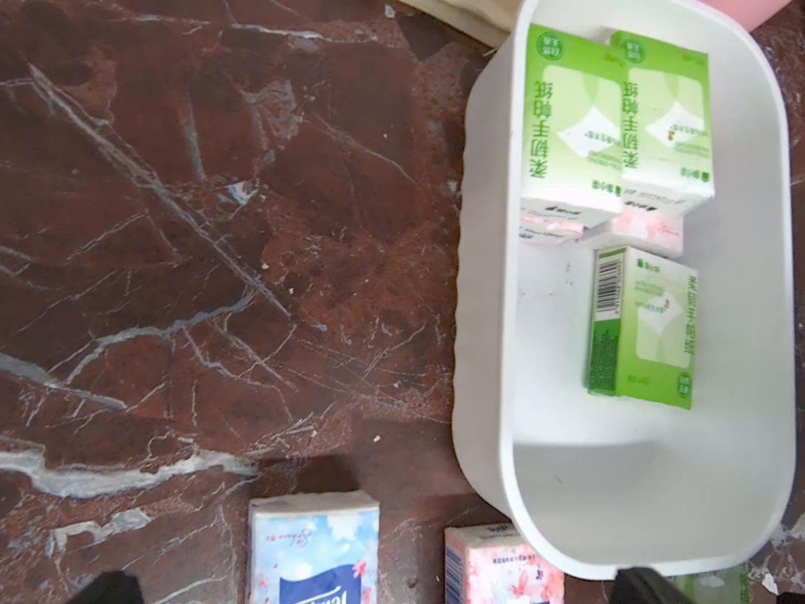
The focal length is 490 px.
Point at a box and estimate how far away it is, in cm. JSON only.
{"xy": [643, 286], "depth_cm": 25.4}
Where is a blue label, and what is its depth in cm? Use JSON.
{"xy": [316, 600], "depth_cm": 19.0}
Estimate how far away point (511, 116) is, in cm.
19.5
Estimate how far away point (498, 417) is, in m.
0.185
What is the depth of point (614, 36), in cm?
23.7
